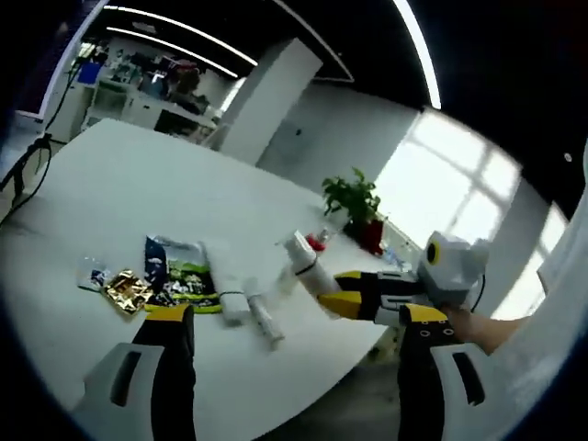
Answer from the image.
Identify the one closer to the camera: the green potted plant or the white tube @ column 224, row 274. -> the white tube
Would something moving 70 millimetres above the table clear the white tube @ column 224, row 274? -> yes
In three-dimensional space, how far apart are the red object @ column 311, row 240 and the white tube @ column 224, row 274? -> approximately 169 millimetres
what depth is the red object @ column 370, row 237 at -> approximately 1105 millimetres
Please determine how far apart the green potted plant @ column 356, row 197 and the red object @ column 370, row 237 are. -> approximately 264 millimetres
